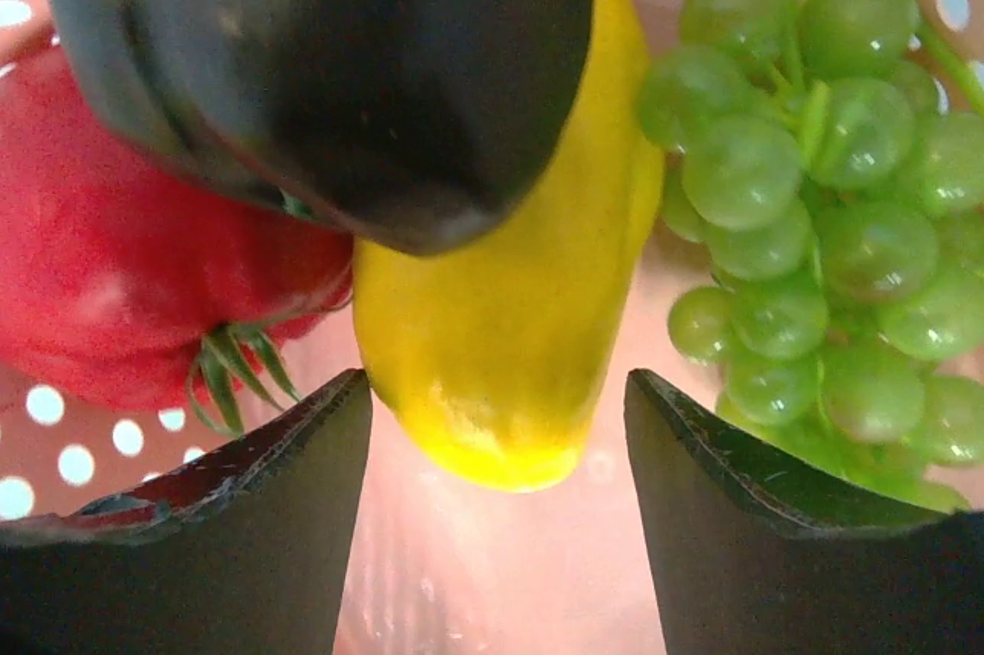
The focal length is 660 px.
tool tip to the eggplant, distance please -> approx. 9.1 centimeters
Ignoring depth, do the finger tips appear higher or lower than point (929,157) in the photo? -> lower
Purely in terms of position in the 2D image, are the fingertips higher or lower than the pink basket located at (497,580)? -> higher
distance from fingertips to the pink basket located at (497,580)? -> approx. 7.4 centimeters
